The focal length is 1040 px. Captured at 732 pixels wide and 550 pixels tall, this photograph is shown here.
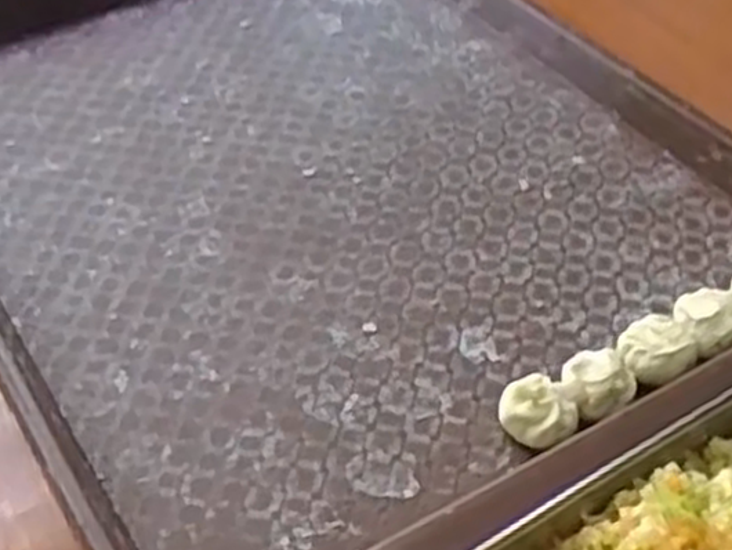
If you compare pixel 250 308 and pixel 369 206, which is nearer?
pixel 250 308

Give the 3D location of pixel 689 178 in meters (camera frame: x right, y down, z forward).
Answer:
(0.137, -0.040, 0.449)

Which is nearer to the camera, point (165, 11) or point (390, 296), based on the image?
point (390, 296)

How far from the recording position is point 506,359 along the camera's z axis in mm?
373

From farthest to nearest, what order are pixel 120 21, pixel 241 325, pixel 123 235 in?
1. pixel 120 21
2. pixel 123 235
3. pixel 241 325

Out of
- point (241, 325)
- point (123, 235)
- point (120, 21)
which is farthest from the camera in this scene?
point (120, 21)

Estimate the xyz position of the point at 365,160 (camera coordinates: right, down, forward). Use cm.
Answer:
(-0.1, -5.0, 45.8)

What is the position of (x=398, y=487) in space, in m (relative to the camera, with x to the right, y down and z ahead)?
(0.010, 0.069, 0.333)

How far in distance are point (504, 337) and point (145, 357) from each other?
131 millimetres

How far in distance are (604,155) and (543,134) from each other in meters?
0.029

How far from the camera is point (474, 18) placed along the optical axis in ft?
1.811

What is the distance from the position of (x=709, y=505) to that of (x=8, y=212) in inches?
12.06

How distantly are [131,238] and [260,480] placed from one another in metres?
0.136

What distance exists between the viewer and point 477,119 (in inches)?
18.85

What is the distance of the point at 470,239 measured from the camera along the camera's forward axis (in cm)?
42.1

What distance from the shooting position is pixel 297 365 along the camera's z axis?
368 mm

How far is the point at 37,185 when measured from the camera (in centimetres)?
44.9

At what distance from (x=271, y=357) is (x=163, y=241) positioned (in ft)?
0.271

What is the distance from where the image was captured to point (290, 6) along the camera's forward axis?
55.9cm

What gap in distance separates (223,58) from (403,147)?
122 millimetres

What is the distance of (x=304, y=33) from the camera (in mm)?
538

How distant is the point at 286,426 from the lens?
0.349 meters

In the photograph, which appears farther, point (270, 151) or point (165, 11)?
point (165, 11)
